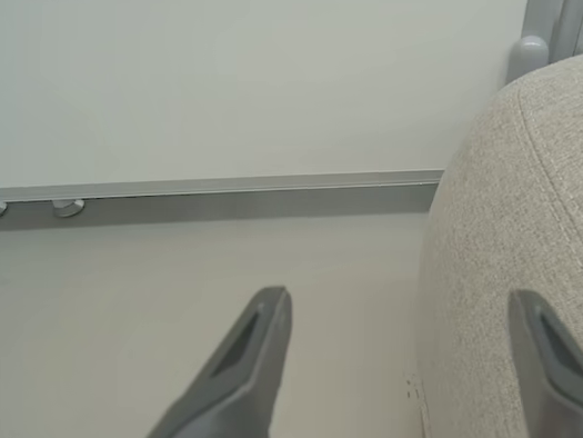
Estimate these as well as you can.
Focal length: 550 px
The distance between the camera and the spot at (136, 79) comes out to 64cm.
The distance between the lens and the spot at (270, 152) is 68cm.
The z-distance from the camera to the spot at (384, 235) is 73cm.
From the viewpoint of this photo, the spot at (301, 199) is 81cm away.
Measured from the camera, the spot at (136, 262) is 74cm away.
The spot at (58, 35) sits 62cm from the camera.
